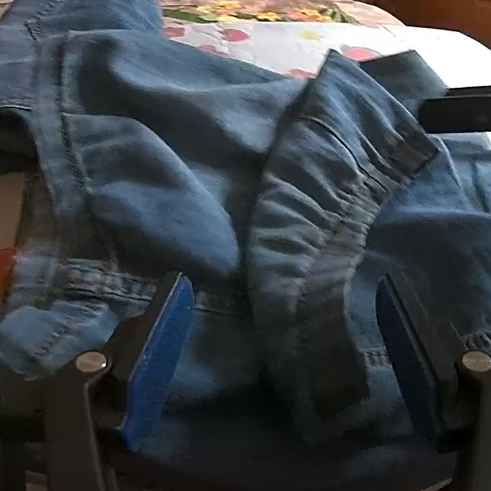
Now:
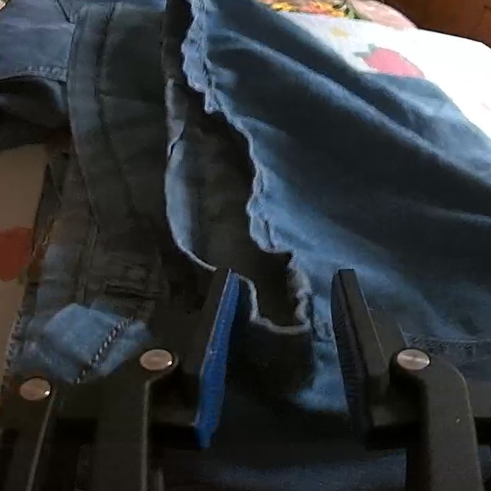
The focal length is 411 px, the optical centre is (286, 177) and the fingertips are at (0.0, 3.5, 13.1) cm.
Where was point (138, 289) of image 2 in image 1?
[92, 291]
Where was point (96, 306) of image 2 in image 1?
[53, 308]
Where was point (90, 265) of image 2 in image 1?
[52, 272]
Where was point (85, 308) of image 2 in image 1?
[39, 309]
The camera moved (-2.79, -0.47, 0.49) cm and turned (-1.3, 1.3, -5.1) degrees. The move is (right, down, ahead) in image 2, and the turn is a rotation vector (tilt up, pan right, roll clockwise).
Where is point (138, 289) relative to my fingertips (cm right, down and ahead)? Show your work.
In image 1: (92, 291)
Lens distortion: too large to triangulate
Estimated depth ≈ 12.8 cm
Right of the camera ≈ -5.0 cm
Down from the camera ≈ 3.8 cm
Offset = (right, down, depth) - fingertips = (-5.0, 3.8, 12.8) - (0.0, 3.5, 13.1) = (-5.0, 0.3, -0.3) cm
Would closing now pinch that exact spot? maybe
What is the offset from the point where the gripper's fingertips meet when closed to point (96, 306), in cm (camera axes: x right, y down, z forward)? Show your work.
In image 1: (53, 308)
Lens distortion: too large to triangulate
Estimated depth ≈ 11.9 cm
Right of the camera ≈ -6.2 cm
Down from the camera ≈ 4.2 cm
Offset = (right, down, depth) - fingertips = (-6.2, 4.2, 11.9) - (0.0, 3.5, 13.1) = (-6.2, 0.7, -1.2) cm
Would closing now pinch that exact spot? no
